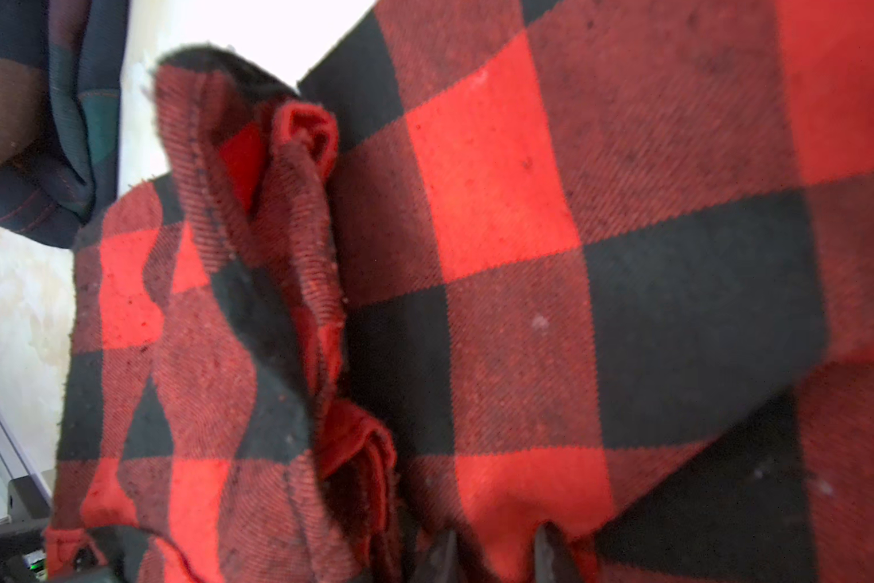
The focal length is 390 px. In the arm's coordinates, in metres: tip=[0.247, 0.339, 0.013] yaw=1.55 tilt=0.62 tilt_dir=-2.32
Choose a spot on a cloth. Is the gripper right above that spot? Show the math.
Cloth: pixel (46, 171)
Where the gripper would land: (490, 547)
Gap right in the picture ~ -0.241 m
Gap up in the picture ~ 0.117 m
Picture right, in the arm's axes = (cos(yaw), sin(yaw)) = (cos(1.55), sin(1.55)) = (0.021, 1.000)
Picture up, in the arm's axes = (-sin(yaw), cos(yaw)) = (-1.000, 0.021)
Move = gap right * picture right + gap up * picture up = -0.241 * (0.021, 1.000) + 0.117 * (-1.000, 0.021) = (-0.122, -0.239) m
Target = tip + move = (0.247, 0.339) + (-0.122, -0.239) = (0.125, 0.100) m
Distance to move = sqrt((-0.122)**2 + (-0.239)**2) = 0.268 m
Lined up (within 0.02 m)? 0.268 >= 0.02, so no
